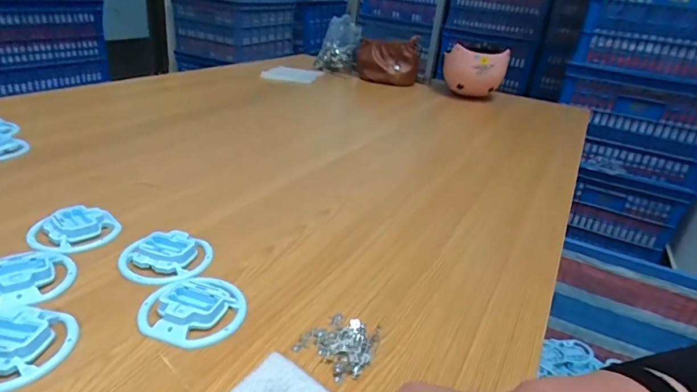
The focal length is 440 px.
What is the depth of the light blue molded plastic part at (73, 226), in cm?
56.4
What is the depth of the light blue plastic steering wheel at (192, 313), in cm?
46.0
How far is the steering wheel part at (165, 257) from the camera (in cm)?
53.3
